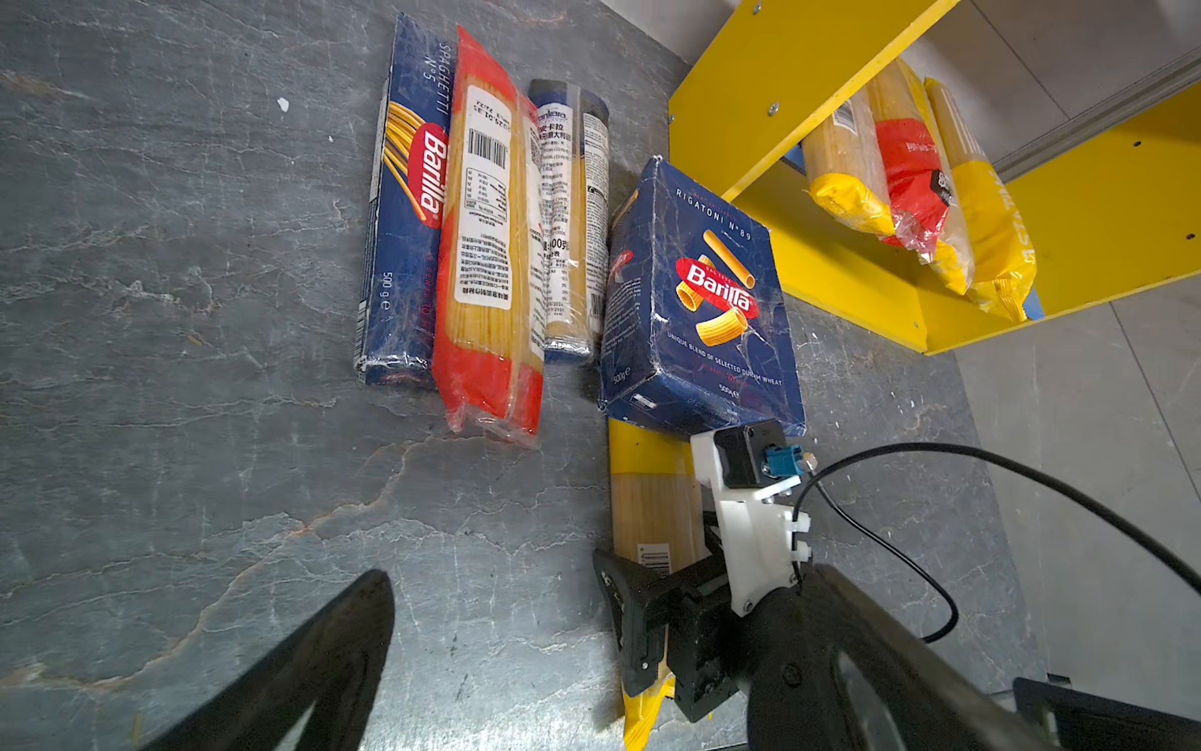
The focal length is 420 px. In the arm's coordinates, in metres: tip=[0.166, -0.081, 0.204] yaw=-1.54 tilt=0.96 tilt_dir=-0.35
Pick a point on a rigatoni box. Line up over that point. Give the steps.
Rigatoni box: at (698, 293)
Where the gripper would land: (440, 567)
Error right in the image ≈ 0.150 m
Error up in the image ≈ 0.178 m
Image right, in the arm's axes = (cos(yaw), sin(yaw)) = (cos(-1.54), sin(-1.54)) = (0.031, -1.000)
Image up, in the arm's axes = (-sin(yaw), cos(yaw)) = (1.000, 0.031)
Move = error right * image right + error up * image up = 0.150 * (0.031, -1.000) + 0.178 * (1.000, 0.031) = (0.183, -0.144) m
Goal = tip + move = (0.166, -0.081) + (0.183, -0.144) = (0.349, -0.225) m
Distance to move = sqrt(0.183^2 + (-0.144)^2) = 0.233 m
Lined up before moving (within 0.02 m)? 0.233 >= 0.02, so no
